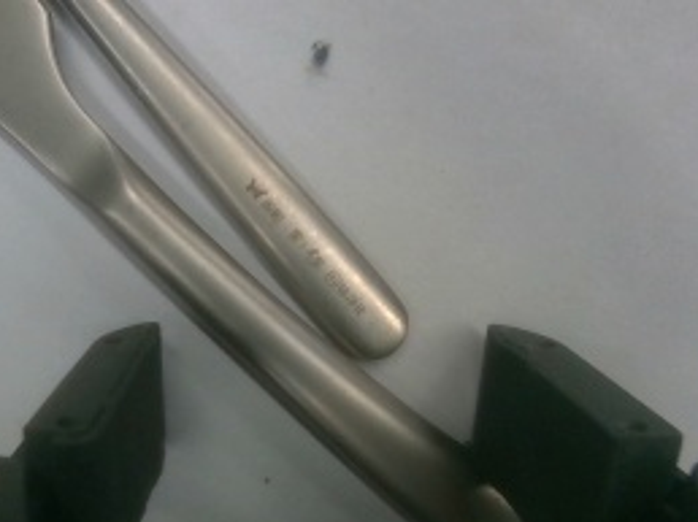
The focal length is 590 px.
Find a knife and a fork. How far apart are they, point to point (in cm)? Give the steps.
Knife: pixel (277, 352), depth: about 10.8 cm
Fork: pixel (261, 187), depth: about 10.5 cm
Offset in the image plane: about 3.0 cm
Depth offset = 10.8 - 10.5 = 0.3 cm
Distance = sqrt(offset in the image plane^2 + depth offset^2) = sqrt(3.0^2 + 0.3^2) = 3.0 cm
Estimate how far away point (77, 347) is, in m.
0.108
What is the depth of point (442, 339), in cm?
10.8
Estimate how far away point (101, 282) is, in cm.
10.8
